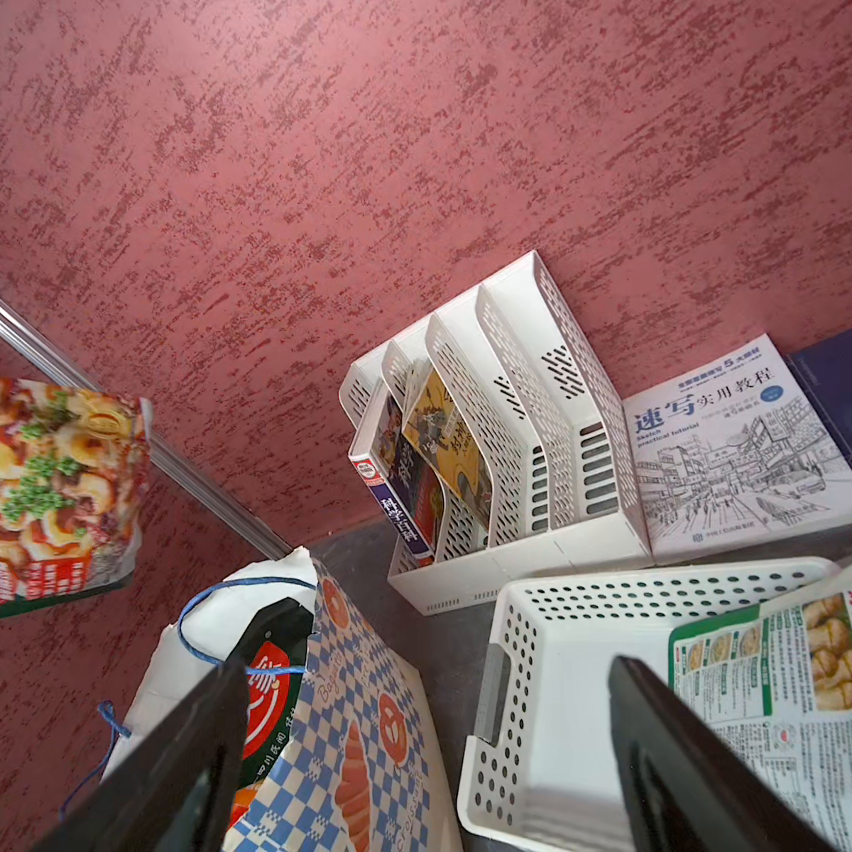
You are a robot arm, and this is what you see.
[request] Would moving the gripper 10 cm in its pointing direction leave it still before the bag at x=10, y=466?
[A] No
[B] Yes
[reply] B
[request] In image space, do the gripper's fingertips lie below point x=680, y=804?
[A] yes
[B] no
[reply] B
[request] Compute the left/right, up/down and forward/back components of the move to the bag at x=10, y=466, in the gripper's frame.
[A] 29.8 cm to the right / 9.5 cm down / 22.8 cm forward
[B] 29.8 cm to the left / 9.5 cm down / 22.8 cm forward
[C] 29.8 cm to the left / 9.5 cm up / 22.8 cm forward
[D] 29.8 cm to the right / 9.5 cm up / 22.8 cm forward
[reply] B
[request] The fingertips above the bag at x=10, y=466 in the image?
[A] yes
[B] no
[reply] B
